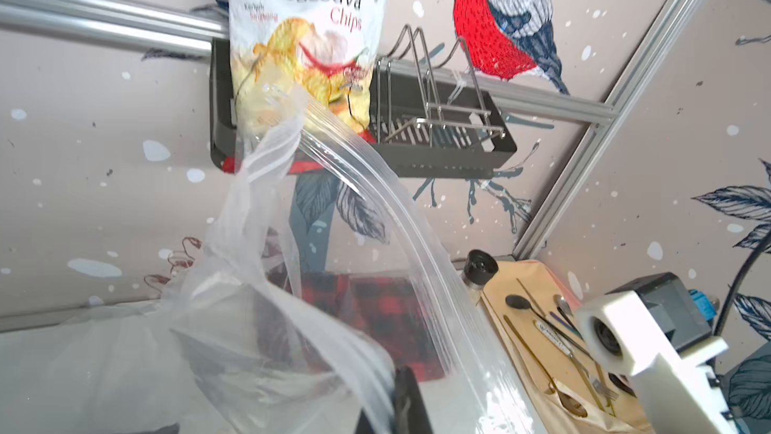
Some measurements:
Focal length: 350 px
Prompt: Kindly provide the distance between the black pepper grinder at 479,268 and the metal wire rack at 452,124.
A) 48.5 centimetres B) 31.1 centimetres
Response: B

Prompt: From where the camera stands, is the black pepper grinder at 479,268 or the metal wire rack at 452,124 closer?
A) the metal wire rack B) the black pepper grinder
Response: A

